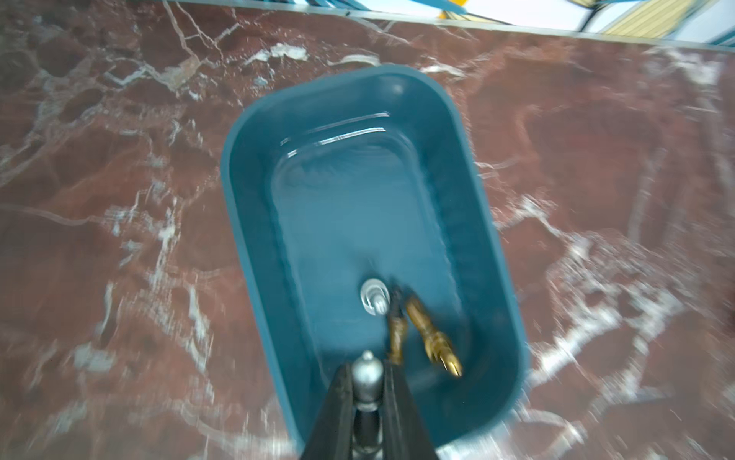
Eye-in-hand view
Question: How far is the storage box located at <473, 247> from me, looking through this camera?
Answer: 7.9 inches

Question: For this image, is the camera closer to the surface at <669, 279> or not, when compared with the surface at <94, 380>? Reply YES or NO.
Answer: NO

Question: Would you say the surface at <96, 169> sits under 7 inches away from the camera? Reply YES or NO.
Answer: NO

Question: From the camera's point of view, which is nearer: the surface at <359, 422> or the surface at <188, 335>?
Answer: The surface at <359, 422>

